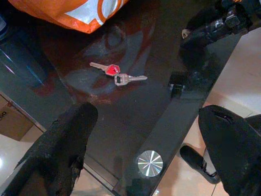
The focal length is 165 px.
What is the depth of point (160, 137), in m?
0.21
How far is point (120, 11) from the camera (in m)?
0.31
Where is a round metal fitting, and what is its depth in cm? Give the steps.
Pixel: (149, 163)
Opposite edges: (149, 150), (150, 177)
Span in pixels = √((150 - 149)² + (177 - 150)²) = 27 px
Real span ≈ 3.0 cm
Depth = focal length · real span / span in pixels = 165 · 3.0 / 27 = 18.3 cm
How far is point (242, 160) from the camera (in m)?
0.06
